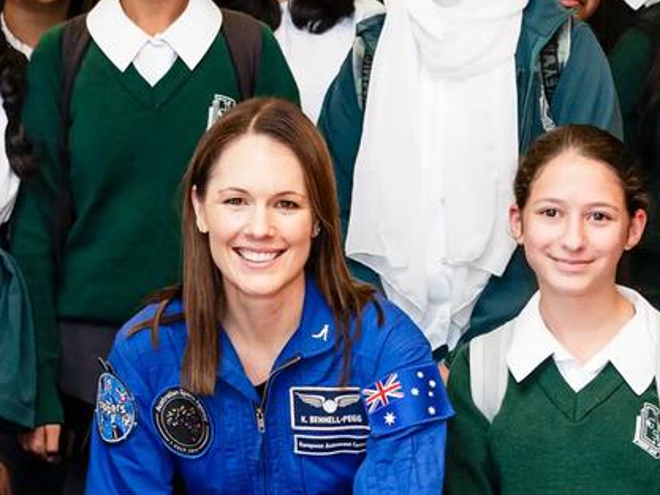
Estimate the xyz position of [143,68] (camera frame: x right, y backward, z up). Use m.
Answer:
(-0.34, -3.51, 0.33)

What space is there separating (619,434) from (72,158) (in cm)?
115

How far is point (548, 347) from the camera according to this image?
9.92 ft

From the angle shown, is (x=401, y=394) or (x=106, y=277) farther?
(x=106, y=277)

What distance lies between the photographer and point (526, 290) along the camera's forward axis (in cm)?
340

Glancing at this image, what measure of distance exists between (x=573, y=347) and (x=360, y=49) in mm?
839

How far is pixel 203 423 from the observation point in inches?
116

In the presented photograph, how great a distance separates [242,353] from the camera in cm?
299

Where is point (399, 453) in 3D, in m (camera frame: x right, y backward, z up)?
(0.10, -2.92, -0.31)

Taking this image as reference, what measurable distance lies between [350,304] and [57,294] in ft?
2.37

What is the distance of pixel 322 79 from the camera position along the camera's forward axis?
3.92 meters

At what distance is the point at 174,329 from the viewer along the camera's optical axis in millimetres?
3020

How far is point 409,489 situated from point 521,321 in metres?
0.36

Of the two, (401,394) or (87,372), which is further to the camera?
(87,372)

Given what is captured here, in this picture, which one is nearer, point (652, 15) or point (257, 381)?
point (257, 381)

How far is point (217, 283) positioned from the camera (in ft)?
9.85

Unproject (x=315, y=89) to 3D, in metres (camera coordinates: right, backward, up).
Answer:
(-0.03, -3.92, 0.32)

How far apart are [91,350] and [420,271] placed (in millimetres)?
610

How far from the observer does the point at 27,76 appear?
359cm

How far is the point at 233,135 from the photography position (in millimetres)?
2990

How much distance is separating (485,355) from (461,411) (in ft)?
0.35
